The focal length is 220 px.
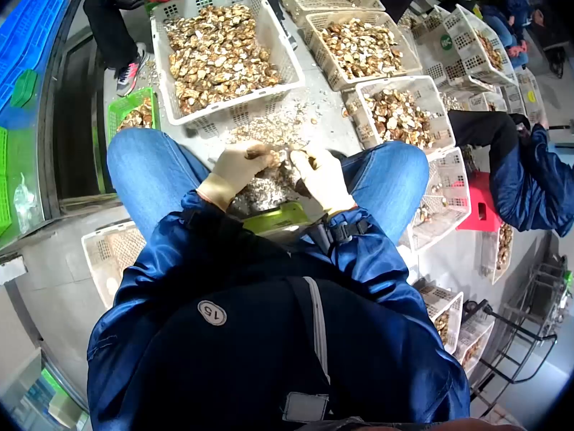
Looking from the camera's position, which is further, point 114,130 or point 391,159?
point 114,130

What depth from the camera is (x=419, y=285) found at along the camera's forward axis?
973 millimetres

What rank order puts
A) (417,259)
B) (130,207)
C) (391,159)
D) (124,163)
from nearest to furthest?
(124,163), (130,207), (391,159), (417,259)

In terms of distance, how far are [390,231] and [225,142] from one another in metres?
0.63

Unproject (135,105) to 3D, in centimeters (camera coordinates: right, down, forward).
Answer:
(-59.8, -43.5, 64.3)

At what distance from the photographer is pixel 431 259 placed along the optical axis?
98.8cm

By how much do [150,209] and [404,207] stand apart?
0.46 meters

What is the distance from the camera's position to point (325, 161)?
1.248ft

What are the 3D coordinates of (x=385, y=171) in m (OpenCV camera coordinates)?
(0.193, -0.084, 0.393)

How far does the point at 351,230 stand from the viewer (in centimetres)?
36.4

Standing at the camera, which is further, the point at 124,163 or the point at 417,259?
the point at 417,259

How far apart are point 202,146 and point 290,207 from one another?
385 millimetres

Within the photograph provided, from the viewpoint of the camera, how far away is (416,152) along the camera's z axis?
1.209 ft

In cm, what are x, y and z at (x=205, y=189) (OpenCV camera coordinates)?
(-12.4, -4.0, 32.3)

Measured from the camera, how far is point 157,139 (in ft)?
1.13

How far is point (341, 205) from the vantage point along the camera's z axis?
14.79 inches

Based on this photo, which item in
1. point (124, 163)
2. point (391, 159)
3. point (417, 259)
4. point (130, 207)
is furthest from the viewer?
point (417, 259)

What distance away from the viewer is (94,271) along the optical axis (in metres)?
0.60

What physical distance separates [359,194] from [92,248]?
0.96m

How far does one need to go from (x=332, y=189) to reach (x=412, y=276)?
2.984ft

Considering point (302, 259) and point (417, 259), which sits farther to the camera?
point (417, 259)

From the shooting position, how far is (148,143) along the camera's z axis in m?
0.32

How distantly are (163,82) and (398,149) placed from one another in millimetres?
568
